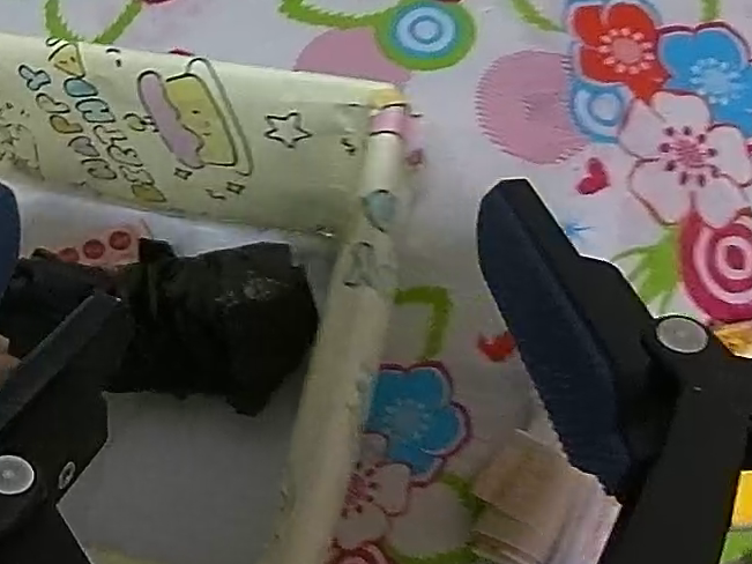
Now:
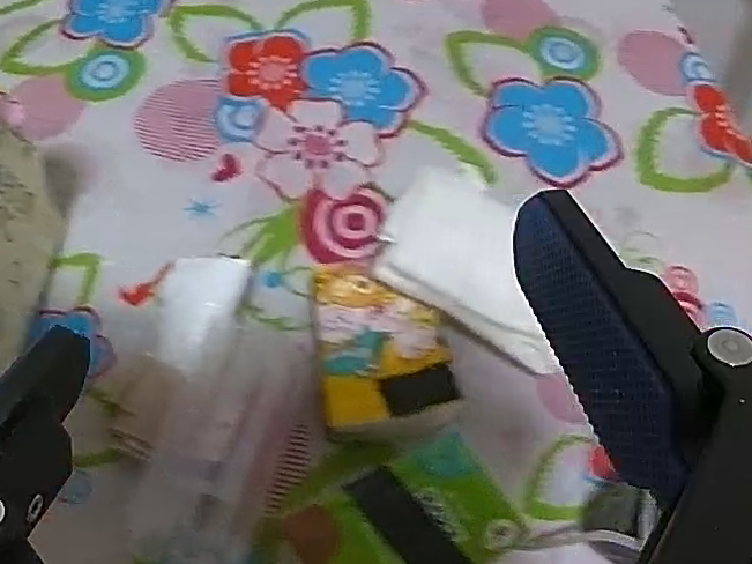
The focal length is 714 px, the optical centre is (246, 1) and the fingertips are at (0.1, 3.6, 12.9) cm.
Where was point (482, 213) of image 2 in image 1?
out of view
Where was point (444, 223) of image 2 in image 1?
out of view
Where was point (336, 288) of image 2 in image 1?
[742, 353]
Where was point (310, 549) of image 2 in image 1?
out of view
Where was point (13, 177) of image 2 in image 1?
[396, 215]
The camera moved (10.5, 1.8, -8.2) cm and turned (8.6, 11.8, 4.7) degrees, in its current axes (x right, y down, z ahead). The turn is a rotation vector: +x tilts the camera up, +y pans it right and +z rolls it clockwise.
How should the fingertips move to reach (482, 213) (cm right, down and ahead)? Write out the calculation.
In image 1: out of view, so can't triangulate
Estimated depth ≈ 27.2 cm
Right of the camera ≈ 9.7 cm
Down from the camera ≈ 8.7 cm
Offset = (right, down, depth) - fingertips = (9.7, 8.7, 27.2) - (0.1, 3.6, 12.9) = (9.6, 5.1, 14.3) cm
Between the fingers? no
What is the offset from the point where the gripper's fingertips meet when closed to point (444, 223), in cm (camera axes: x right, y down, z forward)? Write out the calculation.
In image 1: out of view, so can't triangulate
Estimated depth ≈ 26.3 cm
Right of the camera ≈ 7.8 cm
Down from the camera ≈ 8.7 cm
Offset = (right, down, depth) - fingertips = (7.8, 8.7, 26.3) - (0.1, 3.6, 12.9) = (7.7, 5.1, 13.4) cm
Between the fingers? no
